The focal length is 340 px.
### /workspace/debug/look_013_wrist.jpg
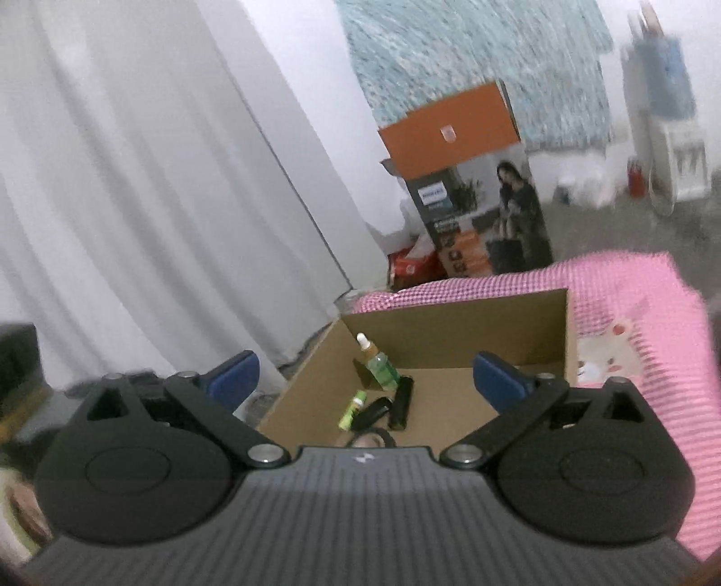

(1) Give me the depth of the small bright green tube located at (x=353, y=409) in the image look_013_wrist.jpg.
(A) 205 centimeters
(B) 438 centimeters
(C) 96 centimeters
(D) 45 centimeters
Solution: (D)
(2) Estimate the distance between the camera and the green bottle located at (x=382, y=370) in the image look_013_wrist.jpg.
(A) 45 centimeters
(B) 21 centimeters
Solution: (A)
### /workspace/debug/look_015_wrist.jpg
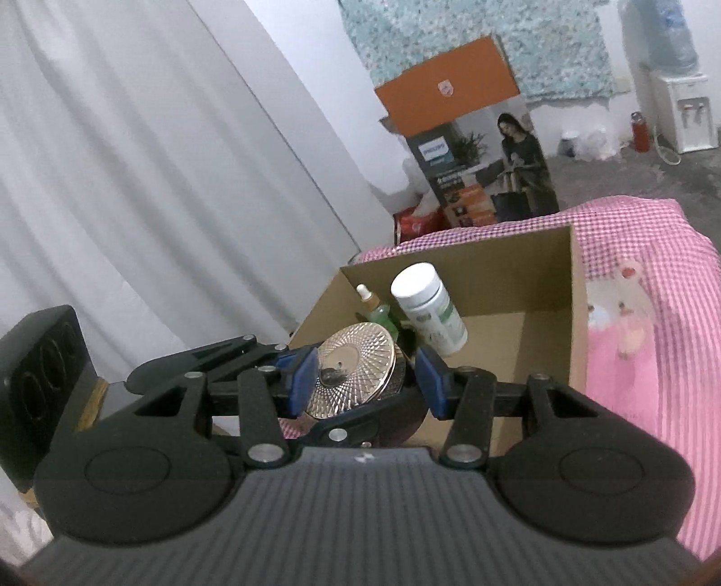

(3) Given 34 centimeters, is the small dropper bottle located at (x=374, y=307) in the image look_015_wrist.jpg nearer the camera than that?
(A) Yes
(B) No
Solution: (B)
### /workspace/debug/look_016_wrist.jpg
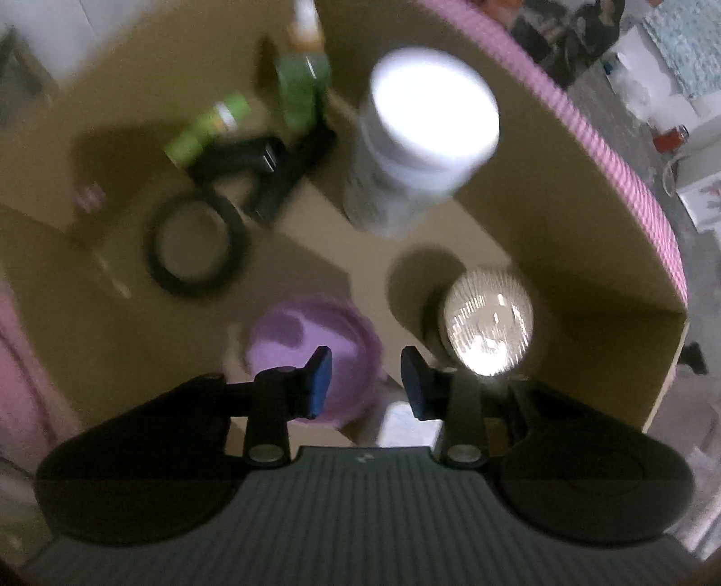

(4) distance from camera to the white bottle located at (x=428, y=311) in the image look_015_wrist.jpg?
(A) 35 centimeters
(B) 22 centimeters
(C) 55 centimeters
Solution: (A)
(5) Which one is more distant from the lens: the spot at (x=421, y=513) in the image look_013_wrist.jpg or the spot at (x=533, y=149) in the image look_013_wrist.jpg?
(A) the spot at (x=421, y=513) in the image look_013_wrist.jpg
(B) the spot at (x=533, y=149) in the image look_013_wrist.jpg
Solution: (B)
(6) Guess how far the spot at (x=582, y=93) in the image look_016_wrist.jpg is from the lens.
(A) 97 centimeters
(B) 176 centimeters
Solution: (A)
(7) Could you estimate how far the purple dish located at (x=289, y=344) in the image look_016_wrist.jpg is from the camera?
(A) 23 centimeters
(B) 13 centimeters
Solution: (A)
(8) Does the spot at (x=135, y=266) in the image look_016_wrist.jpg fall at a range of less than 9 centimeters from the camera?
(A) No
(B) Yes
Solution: (A)
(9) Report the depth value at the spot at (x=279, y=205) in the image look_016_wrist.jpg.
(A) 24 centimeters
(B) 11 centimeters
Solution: (A)
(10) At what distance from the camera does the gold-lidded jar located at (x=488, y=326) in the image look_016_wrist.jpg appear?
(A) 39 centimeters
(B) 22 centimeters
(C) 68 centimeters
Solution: (B)
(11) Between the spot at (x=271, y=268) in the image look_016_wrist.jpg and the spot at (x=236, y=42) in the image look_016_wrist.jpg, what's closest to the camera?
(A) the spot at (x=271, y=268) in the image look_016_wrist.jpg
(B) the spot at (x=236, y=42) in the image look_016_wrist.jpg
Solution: (B)
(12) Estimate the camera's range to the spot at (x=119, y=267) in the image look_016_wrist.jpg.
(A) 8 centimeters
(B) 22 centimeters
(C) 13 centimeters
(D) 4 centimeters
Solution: (B)
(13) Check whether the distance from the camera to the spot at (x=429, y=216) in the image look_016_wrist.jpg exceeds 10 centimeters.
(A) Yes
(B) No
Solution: (A)
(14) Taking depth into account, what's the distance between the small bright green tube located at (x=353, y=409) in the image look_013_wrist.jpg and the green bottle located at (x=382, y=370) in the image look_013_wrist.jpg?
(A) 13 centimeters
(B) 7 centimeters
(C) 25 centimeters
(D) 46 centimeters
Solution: (B)
